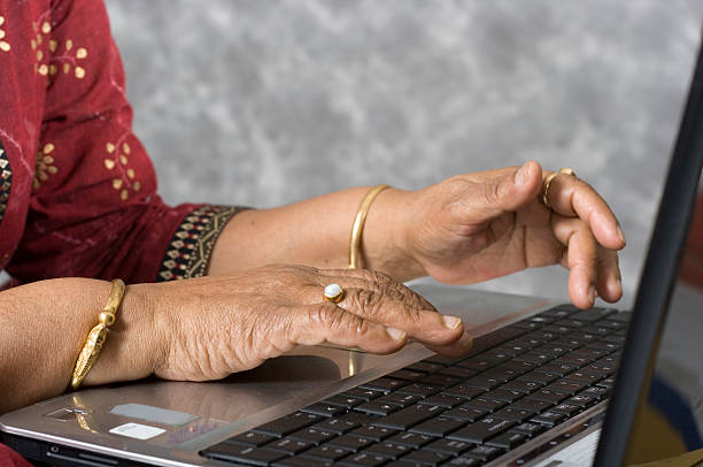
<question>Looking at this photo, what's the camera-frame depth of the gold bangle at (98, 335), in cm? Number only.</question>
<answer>79.1</answer>
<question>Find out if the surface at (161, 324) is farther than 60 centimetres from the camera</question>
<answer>Yes.</answer>
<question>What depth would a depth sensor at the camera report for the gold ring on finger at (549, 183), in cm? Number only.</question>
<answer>91.4</answer>
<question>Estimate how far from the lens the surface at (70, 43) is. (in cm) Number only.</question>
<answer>105.1</answer>
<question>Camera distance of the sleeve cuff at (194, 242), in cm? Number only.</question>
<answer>105.8</answer>
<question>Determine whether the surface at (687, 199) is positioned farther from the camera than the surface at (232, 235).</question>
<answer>No.</answer>
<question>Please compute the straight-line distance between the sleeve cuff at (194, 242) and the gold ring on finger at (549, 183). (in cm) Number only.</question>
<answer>25.9</answer>
